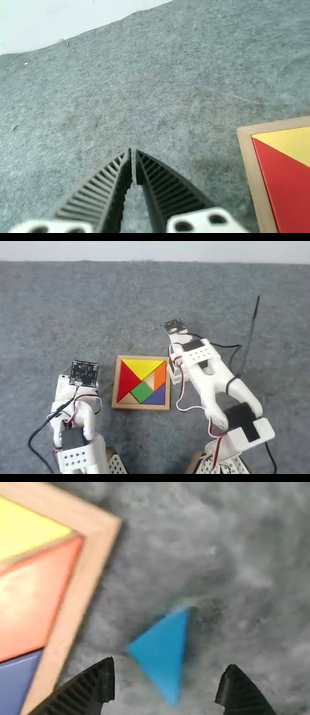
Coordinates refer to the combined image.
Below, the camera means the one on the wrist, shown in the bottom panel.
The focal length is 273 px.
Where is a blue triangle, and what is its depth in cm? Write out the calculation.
Position in the image: (163, 651)
Edges: (128, 644), (183, 653)
Apparent span = sqrt((183 - 128)^2 + (653 - 644)^2) = 56 px
True span: about 2.4 cm
Distance = focal length * true span / apparent span = 273 * 2.4 / 56 = 11.7 cm
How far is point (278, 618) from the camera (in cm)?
12.2
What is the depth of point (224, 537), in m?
0.109
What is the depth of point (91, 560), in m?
0.105
